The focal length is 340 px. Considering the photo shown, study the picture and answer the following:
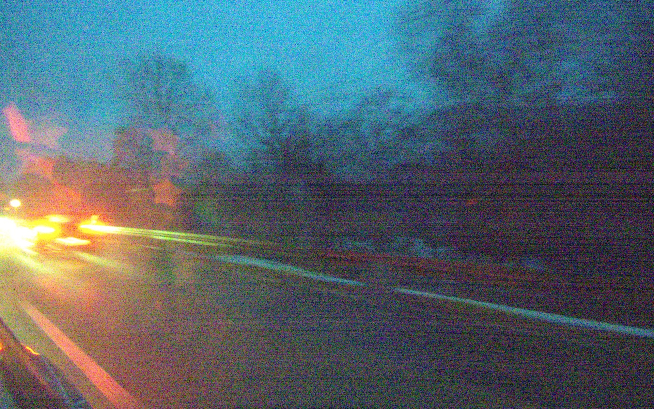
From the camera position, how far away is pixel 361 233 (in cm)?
2356

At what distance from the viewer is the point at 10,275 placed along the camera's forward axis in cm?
822

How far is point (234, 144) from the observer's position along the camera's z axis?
146 feet

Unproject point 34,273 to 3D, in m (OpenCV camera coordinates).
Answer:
(-7.26, 1.71, 8.58)

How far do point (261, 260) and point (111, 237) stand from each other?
1837cm

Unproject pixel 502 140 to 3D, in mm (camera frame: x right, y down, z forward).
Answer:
(12222, -4115, 22975)

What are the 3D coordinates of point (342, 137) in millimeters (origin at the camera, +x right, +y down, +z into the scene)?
(2058, -6333, 33674)

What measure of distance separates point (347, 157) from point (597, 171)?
18856 millimetres

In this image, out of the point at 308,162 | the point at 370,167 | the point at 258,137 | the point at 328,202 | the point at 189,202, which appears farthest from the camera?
the point at 258,137

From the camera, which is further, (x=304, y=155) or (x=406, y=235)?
(x=304, y=155)

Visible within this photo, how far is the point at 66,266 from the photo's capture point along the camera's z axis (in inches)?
333

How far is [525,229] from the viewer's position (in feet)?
61.2

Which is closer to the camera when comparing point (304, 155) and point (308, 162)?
point (308, 162)

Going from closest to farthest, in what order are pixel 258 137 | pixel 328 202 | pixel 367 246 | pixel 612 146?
pixel 612 146, pixel 367 246, pixel 328 202, pixel 258 137

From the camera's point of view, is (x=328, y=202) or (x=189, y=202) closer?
(x=328, y=202)

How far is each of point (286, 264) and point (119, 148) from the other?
7031 cm

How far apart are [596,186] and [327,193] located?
21.4 metres

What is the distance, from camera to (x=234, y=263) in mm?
24115

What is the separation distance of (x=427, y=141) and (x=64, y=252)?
19.2 m

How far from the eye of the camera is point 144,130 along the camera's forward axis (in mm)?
50809

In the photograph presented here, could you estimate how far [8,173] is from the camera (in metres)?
34.0

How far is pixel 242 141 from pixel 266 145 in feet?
17.5

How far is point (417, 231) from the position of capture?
22.0 metres
